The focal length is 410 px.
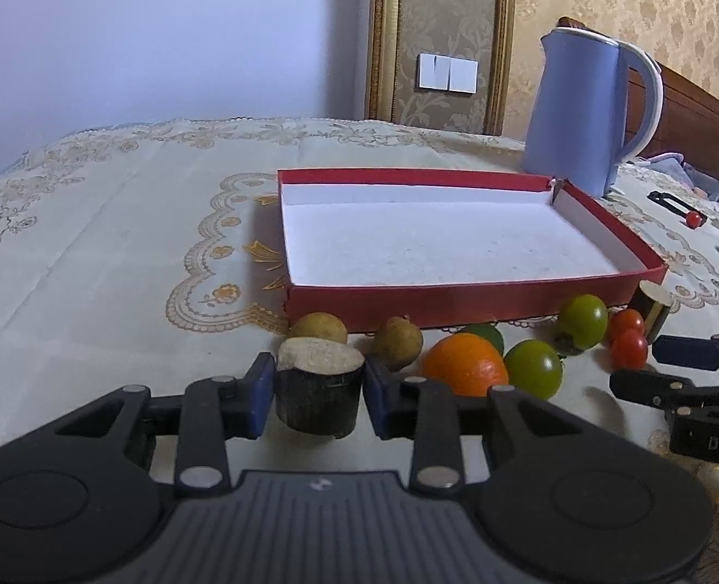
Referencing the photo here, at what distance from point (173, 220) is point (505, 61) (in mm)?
1015

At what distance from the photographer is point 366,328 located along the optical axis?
0.770ft

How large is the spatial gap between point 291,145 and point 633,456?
0.563 metres

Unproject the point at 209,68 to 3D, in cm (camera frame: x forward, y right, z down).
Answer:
(83.4, -36.2, -54.9)

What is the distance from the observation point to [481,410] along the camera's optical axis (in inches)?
3.90

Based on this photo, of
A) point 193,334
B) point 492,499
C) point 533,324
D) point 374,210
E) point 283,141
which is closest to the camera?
point 492,499

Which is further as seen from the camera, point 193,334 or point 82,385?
point 193,334

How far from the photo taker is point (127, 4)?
667 millimetres

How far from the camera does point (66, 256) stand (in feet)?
0.887

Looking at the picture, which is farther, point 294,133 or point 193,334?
point 294,133

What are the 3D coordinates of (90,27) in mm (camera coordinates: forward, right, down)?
(661, -644, -640)

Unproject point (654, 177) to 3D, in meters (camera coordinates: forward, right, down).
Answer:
(0.715, 0.682, -0.242)

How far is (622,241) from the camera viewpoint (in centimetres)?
33.8

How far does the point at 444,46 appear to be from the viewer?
0.888 meters

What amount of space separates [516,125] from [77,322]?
1.239 meters

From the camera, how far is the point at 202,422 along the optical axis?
78mm

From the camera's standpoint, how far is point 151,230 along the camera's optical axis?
1.042 ft

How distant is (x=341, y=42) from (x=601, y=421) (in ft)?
3.341

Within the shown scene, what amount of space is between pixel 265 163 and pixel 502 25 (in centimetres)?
86.0

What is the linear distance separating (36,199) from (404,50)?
86.8 centimetres

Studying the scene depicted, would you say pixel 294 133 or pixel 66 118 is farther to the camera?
pixel 66 118

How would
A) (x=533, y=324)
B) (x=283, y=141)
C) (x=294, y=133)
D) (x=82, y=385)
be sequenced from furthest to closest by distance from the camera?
(x=294, y=133) > (x=283, y=141) > (x=533, y=324) > (x=82, y=385)

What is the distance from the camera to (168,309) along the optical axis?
0.235m
